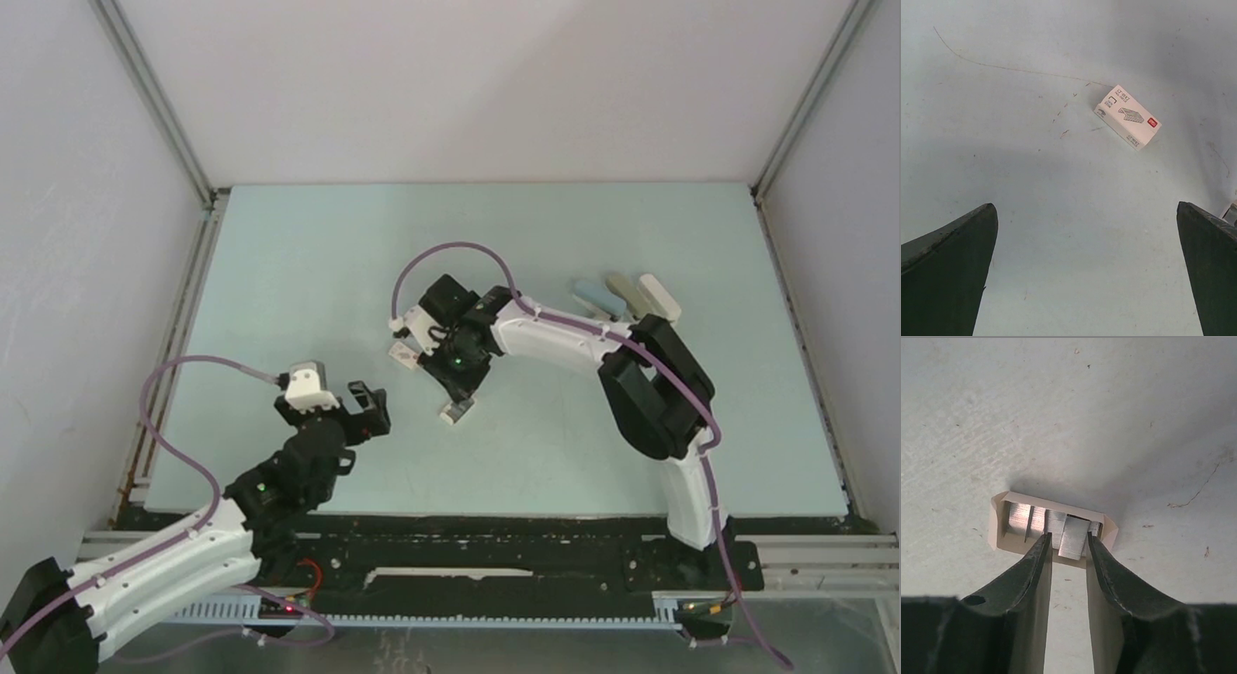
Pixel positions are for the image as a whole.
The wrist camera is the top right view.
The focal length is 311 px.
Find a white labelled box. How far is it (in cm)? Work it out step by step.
Pixel: (1127, 117)
Edge pixels: (1105, 97), (1151, 138)
Size in the image = √((1151 − 1105)² + (138 − 97)²) = 62 px
Physical size ≈ 5.3 cm
Depth = focal length × physical size / size in the image = 311 × 5.3 / 62 = 26.6 cm
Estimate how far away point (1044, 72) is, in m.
0.28
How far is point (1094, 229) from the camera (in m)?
0.24
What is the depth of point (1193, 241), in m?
0.13
